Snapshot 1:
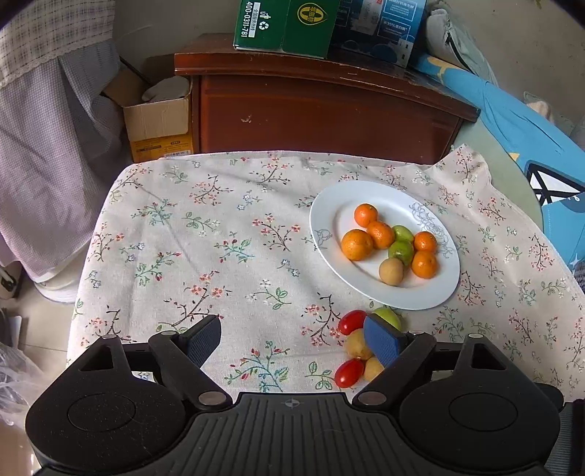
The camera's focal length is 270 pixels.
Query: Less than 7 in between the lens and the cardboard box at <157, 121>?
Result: No
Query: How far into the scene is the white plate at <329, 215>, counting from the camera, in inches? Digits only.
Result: 12.7
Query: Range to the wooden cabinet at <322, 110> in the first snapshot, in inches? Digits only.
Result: 13.5
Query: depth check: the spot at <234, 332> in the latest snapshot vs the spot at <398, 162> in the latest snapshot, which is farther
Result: spot at <398, 162> in the latest snapshot
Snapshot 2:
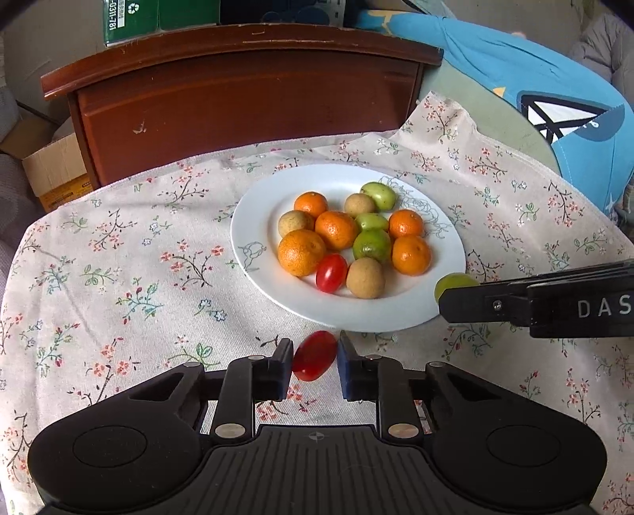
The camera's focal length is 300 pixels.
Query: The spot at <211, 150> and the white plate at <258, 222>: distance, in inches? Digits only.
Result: 5.5
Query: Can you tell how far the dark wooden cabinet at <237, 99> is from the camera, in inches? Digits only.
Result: 10.7
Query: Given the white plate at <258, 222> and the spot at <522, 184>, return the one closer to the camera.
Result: white plate at <258, 222>
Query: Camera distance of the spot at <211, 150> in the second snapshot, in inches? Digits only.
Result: 12.0
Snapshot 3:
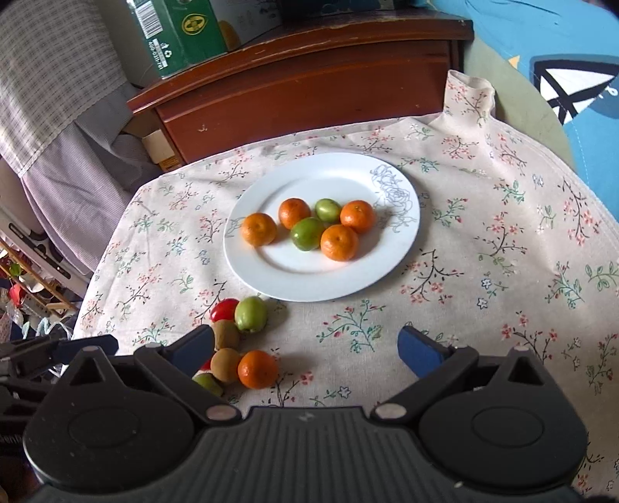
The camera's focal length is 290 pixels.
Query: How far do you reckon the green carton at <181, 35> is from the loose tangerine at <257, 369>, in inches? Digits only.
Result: 15.2
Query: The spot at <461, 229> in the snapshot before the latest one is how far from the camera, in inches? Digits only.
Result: 11.1
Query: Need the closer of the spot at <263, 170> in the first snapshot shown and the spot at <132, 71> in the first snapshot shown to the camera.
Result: spot at <263, 170> in the first snapshot shown
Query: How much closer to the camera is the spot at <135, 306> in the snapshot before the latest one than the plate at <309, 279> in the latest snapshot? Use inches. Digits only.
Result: 2.4
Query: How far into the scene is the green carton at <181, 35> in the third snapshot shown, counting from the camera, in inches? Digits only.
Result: 10.0
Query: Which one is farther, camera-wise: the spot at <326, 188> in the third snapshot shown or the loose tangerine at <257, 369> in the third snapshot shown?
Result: spot at <326, 188> in the third snapshot shown
